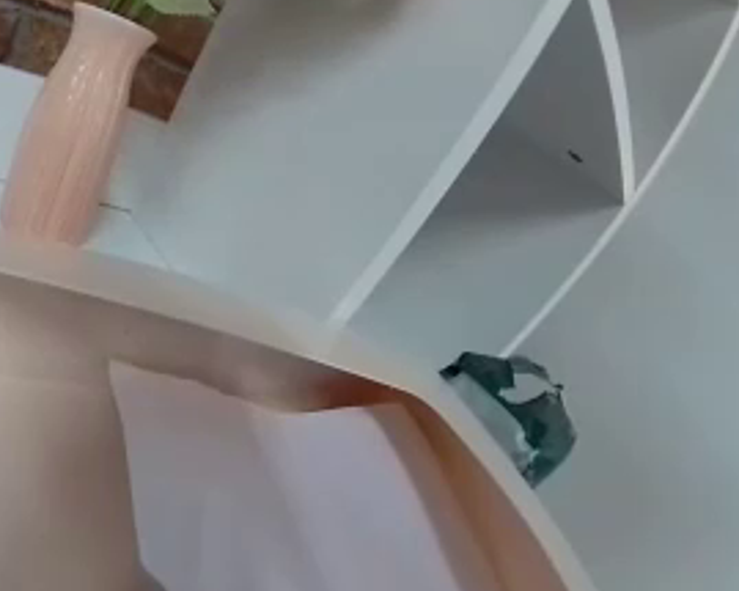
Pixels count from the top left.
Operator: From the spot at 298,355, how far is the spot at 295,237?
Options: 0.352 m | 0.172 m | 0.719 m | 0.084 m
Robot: 0.084 m
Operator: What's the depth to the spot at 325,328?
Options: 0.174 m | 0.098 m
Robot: 0.174 m
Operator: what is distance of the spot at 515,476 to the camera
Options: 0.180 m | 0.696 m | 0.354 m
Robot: 0.180 m
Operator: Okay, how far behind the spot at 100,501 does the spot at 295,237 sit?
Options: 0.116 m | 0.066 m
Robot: 0.116 m
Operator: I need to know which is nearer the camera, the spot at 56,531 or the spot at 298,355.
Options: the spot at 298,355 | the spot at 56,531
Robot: the spot at 56,531
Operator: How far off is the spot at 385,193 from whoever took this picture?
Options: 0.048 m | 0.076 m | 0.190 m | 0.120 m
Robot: 0.190 m
